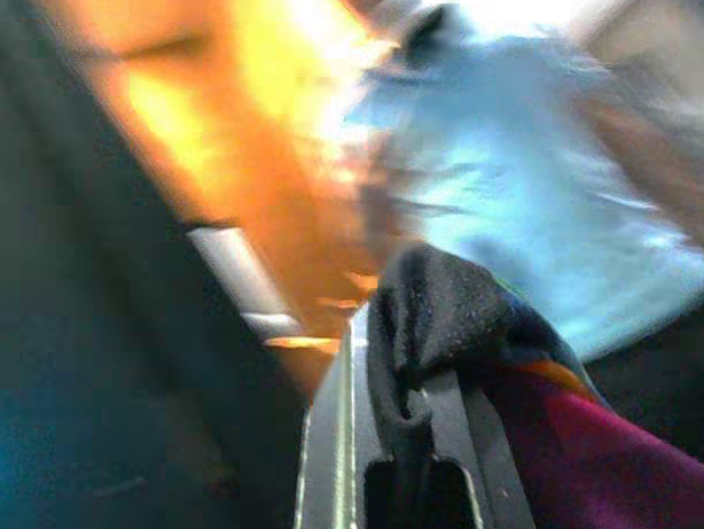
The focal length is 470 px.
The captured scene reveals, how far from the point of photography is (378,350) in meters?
0.083

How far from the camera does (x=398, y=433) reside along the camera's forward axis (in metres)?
0.071

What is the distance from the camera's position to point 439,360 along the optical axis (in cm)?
8.1

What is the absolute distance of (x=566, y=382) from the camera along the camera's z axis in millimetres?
94

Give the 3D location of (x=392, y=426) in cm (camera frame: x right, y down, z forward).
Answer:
(0.6, 2.5, 7.1)

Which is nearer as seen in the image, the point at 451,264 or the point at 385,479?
the point at 385,479

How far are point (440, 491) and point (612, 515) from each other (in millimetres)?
32

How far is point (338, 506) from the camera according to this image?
6.4 cm

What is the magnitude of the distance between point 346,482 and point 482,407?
2.7 cm

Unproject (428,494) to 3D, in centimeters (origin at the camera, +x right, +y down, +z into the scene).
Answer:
(1.1, 3.4, 6.9)

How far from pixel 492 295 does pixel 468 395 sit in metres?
0.020

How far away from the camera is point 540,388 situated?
0.089 m

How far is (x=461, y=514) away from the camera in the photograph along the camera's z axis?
0.068 m

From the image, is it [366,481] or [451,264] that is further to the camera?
[451,264]

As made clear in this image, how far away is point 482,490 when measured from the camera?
6.6 centimetres

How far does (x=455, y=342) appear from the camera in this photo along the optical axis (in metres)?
0.082

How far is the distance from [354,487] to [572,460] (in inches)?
1.63

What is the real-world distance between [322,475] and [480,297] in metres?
0.043

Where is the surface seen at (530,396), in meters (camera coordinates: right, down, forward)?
(0.033, 0.025, 0.087)
